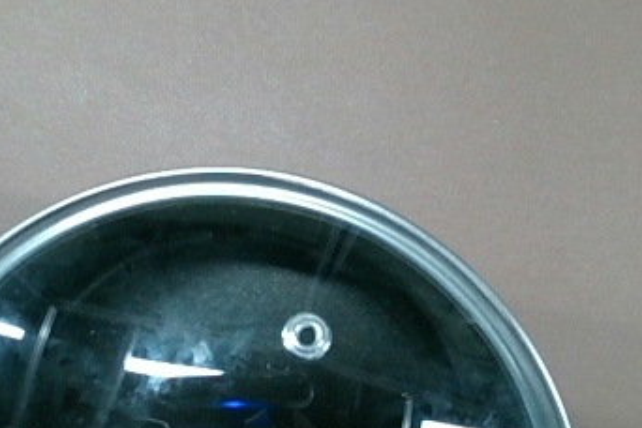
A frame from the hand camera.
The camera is 10.1 inches above the table.
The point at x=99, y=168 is 0.0 inches above the table.
